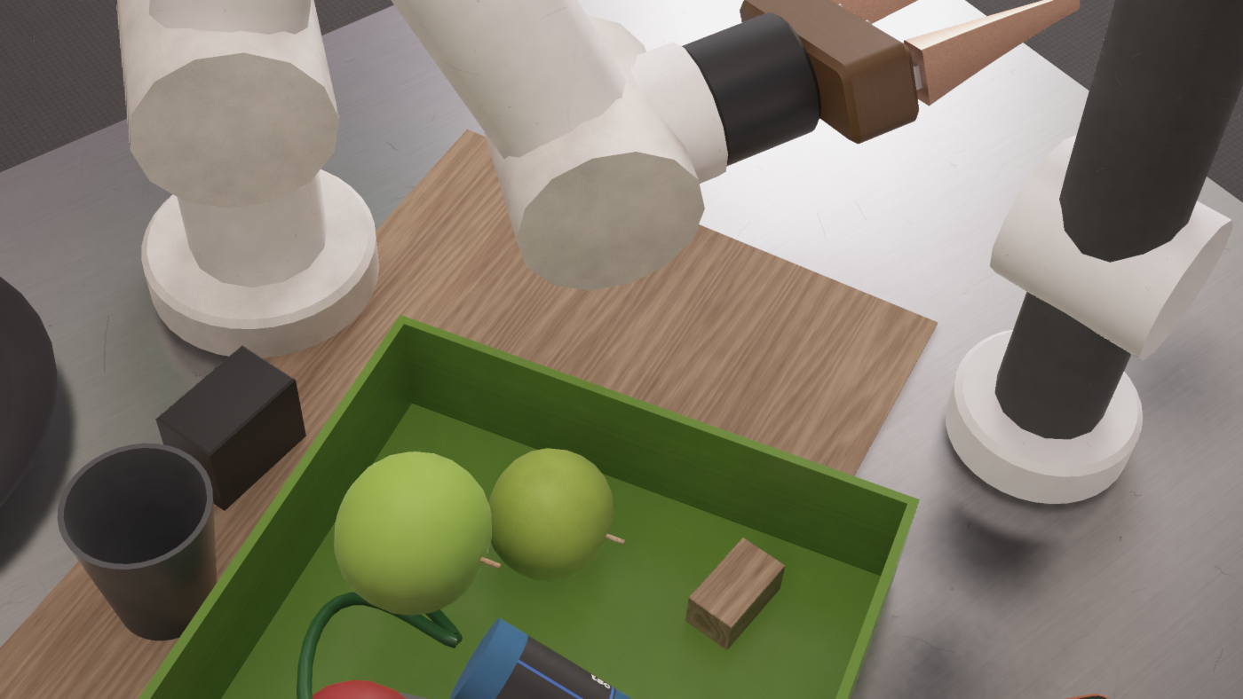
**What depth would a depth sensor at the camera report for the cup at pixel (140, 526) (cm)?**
84.5 centimeters.

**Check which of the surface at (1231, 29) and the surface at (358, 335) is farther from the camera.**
The surface at (358, 335), by depth.

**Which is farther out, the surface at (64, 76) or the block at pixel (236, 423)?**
I'd go with the surface at (64, 76).

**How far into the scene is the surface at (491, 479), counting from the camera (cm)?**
The surface at (491, 479) sits about 90.9 centimeters away.

